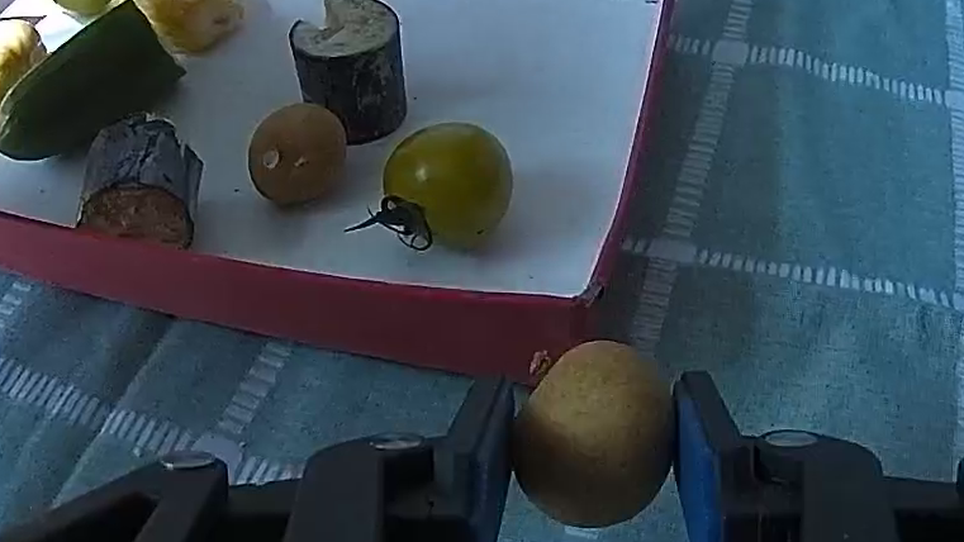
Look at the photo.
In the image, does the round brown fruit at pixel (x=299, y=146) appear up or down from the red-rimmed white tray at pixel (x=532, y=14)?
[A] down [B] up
A
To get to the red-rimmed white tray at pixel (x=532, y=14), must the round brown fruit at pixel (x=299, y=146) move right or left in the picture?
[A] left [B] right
B
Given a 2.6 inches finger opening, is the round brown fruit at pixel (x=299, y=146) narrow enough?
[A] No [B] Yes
B
